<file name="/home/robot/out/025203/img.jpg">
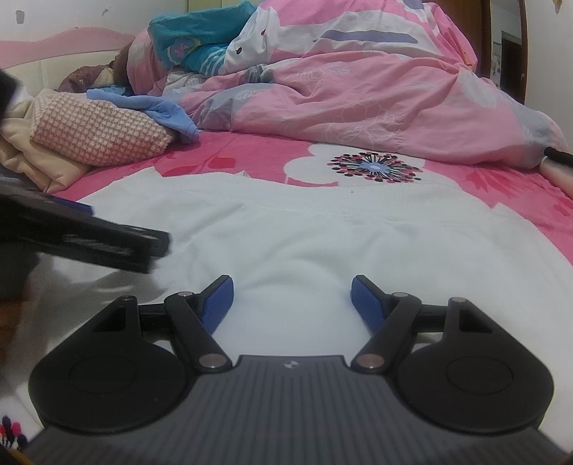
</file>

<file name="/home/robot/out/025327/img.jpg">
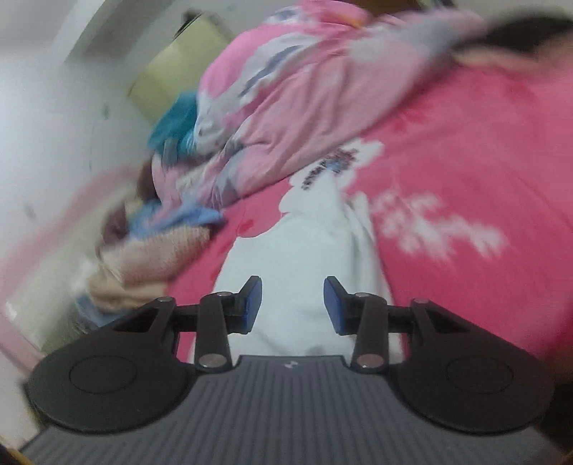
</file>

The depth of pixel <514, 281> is six inches.
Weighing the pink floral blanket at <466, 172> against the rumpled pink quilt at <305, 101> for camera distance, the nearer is the pink floral blanket.
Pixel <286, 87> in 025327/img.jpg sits twenty-seven inches from the camera.
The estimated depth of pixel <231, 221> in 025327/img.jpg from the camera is twenty-nine inches.
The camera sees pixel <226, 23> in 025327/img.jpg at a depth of eighty-four inches.
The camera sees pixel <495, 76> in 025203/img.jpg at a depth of seventy-three inches.
